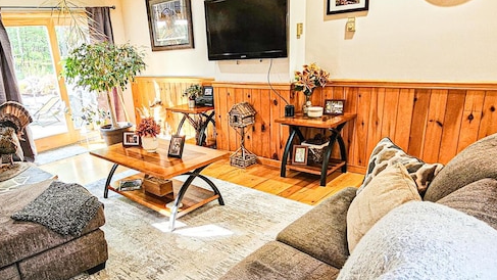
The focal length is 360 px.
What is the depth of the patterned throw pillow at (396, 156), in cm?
166.9
